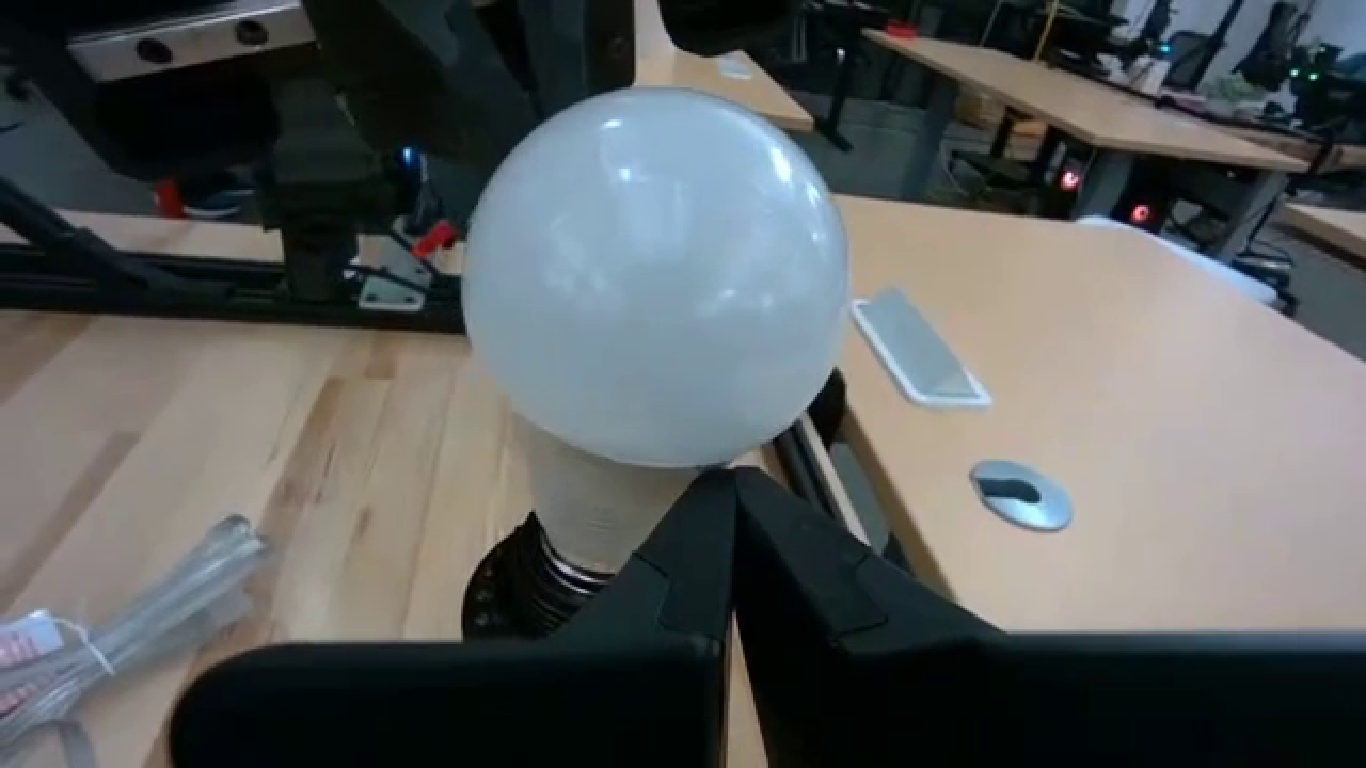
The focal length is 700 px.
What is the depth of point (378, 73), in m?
0.16
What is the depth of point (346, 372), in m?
0.52
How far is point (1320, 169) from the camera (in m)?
2.30
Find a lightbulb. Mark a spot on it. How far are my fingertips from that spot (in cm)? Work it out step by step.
Where the fingertips would meet: at (747, 495), depth ≈ 10.9 cm
Lightbulb: at (656, 263), depth ≈ 8.8 cm
Forward = object depth - fingertip depth = 8.8 - 10.9 = -2.1 cm
Right of the fingertips ≈ -1.4 cm
Down from the fingertips ≈ -3.3 cm
Straight-line distance = sqrt(forward^2 + right^2 + down^2) = sqrt((-2.1)^2 + (-1.4)^2 + (-3.3)^2) = 4.2 cm
